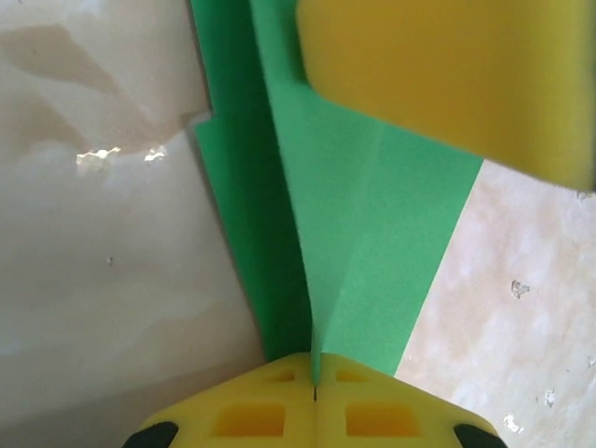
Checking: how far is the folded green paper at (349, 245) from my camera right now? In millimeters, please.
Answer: 93 mm
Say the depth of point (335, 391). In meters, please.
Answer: 0.074 m
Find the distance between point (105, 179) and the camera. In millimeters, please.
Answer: 69 mm
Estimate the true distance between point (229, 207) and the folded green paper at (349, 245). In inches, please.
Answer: 1.1 in
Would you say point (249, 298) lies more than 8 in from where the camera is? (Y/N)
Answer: N
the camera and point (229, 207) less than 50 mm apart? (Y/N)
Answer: N
